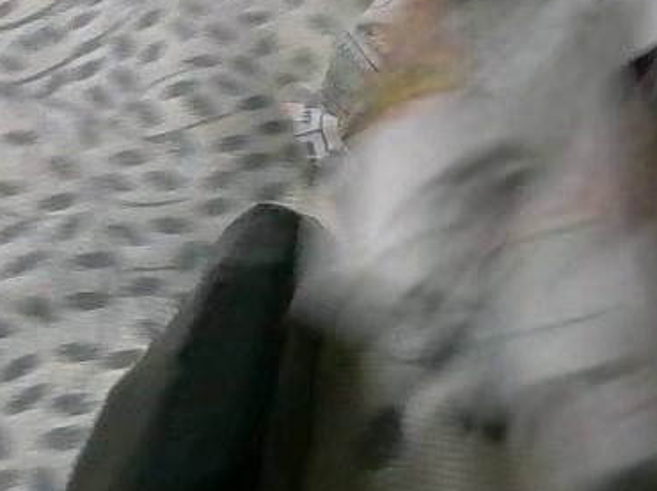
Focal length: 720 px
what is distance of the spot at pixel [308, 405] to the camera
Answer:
The spot at pixel [308, 405] sits about 8.8 centimeters away.
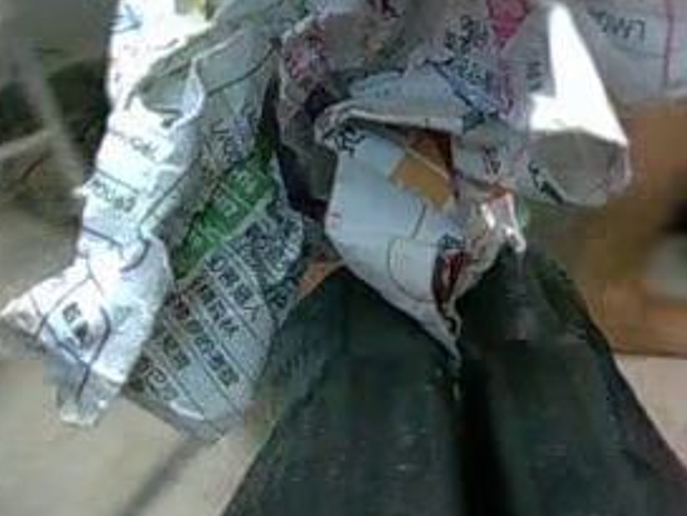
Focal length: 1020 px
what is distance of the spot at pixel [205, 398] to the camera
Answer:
The spot at pixel [205, 398] sits about 9.5 centimeters away.
